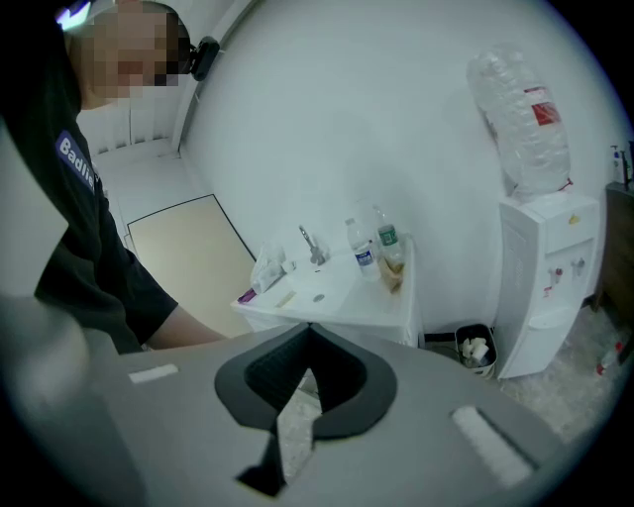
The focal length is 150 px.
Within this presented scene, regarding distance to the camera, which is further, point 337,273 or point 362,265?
point 337,273

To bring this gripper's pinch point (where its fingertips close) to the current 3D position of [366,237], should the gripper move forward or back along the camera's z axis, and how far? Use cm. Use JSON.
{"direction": "forward", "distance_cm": 37.5}

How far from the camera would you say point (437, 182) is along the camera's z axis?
1.557 ft

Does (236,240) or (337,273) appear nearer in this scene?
(337,273)

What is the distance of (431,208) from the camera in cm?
53.0

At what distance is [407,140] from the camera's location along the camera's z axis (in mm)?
465

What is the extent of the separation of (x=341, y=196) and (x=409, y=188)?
0.324 meters

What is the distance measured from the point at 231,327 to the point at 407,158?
1.641 metres

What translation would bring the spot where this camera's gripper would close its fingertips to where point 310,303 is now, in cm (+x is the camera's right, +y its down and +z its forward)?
(-2.2, 25.3, 72.1)

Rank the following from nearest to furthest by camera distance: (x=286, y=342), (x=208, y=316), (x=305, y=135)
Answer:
(x=286, y=342), (x=305, y=135), (x=208, y=316)

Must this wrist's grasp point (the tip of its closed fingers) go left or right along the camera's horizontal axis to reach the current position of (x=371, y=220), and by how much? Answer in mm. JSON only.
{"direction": "right", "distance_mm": 283}

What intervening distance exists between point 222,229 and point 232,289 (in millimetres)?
614

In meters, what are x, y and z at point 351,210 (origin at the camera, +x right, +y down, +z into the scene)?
(0.181, -0.203, 0.735)

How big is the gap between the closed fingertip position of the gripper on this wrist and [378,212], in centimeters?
54.1

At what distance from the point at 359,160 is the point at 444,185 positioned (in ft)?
1.248

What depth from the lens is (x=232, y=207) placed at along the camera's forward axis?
130.4cm

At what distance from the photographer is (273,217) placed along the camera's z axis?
105.3 centimetres

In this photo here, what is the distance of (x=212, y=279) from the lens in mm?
1158

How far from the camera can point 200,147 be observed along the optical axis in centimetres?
121.3

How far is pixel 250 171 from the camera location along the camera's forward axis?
0.986 metres

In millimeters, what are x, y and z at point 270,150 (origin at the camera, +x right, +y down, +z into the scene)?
(-280, -631, 817)

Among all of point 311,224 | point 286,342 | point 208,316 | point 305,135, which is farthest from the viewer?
point 208,316

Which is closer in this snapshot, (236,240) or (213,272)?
(213,272)

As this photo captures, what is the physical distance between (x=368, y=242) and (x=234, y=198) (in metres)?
1.262

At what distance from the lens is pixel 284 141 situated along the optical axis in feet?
2.444

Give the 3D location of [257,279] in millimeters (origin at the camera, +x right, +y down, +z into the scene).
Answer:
(-383, 193, 931)

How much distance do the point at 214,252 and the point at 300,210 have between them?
95.9cm
